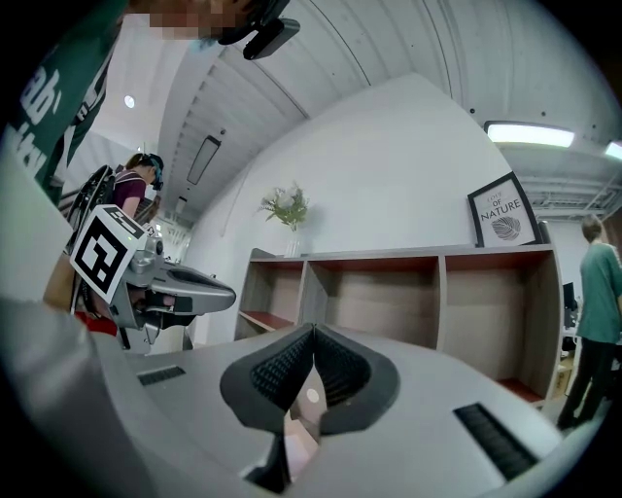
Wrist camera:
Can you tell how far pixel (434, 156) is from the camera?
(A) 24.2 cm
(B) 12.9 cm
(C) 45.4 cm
C

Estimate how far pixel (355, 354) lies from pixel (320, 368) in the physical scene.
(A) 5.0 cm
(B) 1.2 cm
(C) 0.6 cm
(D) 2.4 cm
A

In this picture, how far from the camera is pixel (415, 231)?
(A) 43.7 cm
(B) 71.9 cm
A

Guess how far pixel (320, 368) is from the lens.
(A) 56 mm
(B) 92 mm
B

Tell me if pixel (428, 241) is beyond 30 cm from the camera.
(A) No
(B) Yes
B

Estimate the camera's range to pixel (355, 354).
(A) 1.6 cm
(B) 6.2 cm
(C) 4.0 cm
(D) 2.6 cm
B

